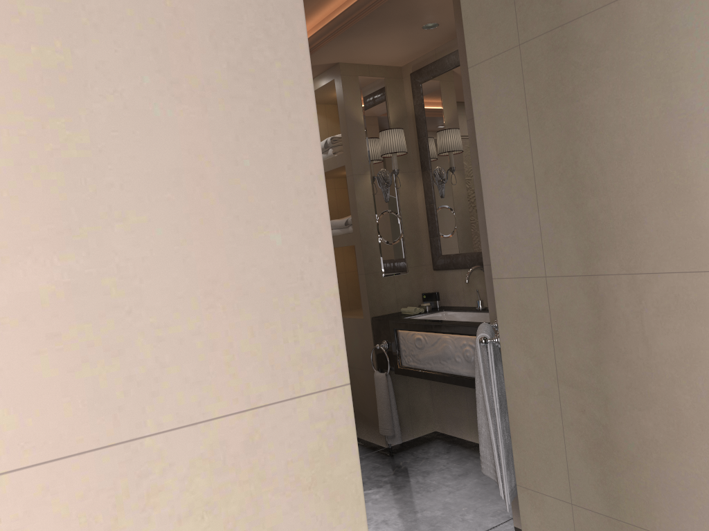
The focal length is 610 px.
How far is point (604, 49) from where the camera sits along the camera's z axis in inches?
57.1

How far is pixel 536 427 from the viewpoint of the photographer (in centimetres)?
177

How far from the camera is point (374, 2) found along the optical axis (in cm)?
308

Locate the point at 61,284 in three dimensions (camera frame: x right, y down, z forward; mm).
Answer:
(-237, 15, 498)

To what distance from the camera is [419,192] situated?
13.7 feet

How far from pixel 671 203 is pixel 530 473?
35.3 inches

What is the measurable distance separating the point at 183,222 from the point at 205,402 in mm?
164

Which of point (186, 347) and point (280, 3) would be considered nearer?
point (186, 347)

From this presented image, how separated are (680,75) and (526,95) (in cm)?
42

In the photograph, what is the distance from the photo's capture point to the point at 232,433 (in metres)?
0.57

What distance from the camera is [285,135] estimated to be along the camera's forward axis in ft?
2.00

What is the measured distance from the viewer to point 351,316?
4.27m

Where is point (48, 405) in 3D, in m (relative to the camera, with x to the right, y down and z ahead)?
(-0.24, 0.11, 0.49)

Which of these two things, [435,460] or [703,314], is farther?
[435,460]

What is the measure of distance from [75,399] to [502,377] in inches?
78.9

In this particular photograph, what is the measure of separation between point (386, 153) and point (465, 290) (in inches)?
39.5

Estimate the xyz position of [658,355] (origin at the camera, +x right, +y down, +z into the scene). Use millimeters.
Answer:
(705, 210, 1426)

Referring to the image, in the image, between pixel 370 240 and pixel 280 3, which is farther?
pixel 370 240

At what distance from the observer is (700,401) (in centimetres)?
136

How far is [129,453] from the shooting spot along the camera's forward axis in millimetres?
520

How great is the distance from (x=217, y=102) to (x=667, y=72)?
1.14 metres

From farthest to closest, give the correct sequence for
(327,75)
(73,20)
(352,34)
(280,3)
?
(327,75)
(352,34)
(280,3)
(73,20)

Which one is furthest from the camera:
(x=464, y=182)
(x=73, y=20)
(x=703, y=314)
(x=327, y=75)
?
(x=327, y=75)
